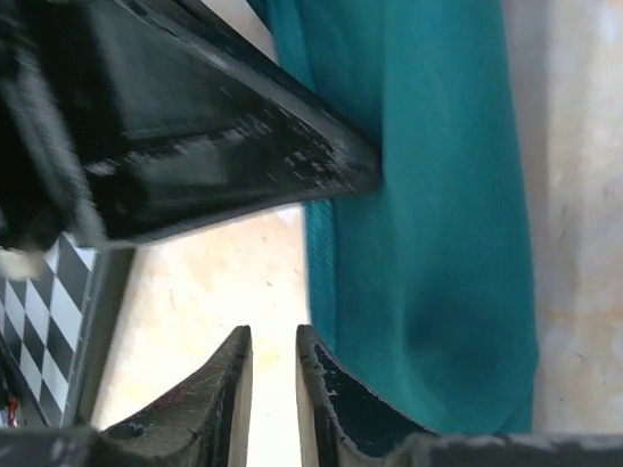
1. How far sideways must you move the gripper to be aligned with the narrow teal-green cloth case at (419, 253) in cm? Answer in a sentence.
The lateral move that lines the hand up with the narrow teal-green cloth case is 4.0 centimeters right.
2. how far ahead along the gripper direction is the narrow teal-green cloth case
(in cm) Answer in a sentence.
Looking down the gripper's axis, the fingertips are behind the narrow teal-green cloth case by 1.0 centimeters.
